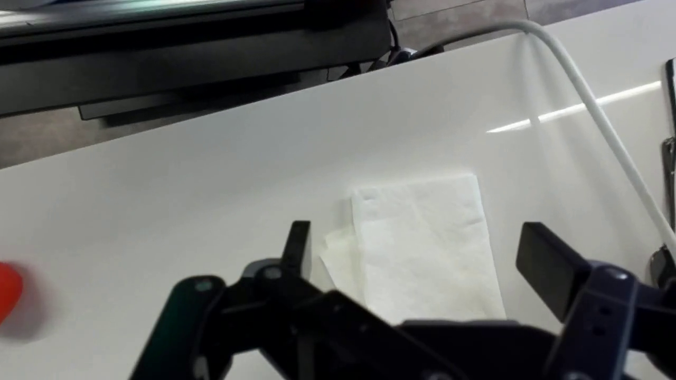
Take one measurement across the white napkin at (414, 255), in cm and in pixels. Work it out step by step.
Real size ≈ 12.4 cm
Endpoints: (362, 263), (489, 245)
Size in pixels = √((489 - 362)² + (263 - 245)²) = 128 px
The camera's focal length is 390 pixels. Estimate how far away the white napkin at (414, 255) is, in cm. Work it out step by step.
Depth = focal length · real size / size in pixels = 390 · 12.4 / 128 = 37.8 cm
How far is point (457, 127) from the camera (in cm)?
36.3
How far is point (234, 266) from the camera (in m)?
0.34
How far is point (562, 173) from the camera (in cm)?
38.5
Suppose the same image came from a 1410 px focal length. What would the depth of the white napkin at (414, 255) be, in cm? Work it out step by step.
Depth = focal length · real size / size in pixels = 1410 · 12.4 / 128 = 136.6 cm
